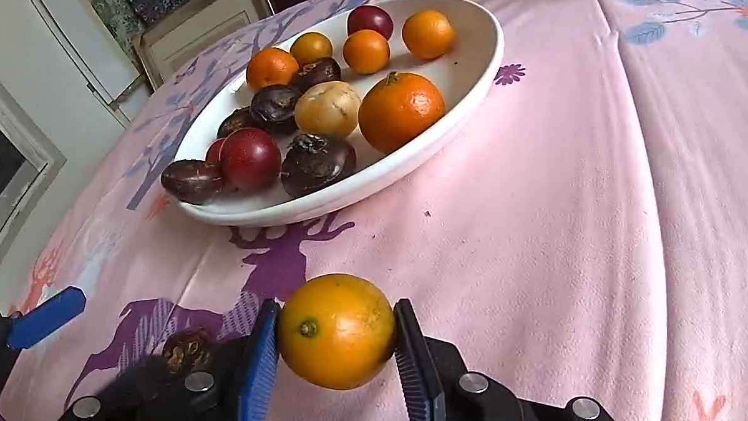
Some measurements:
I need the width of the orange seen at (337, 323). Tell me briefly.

Maybe 1.3 inches.

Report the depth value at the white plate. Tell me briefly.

The camera is 9.1 inches from the white plate.

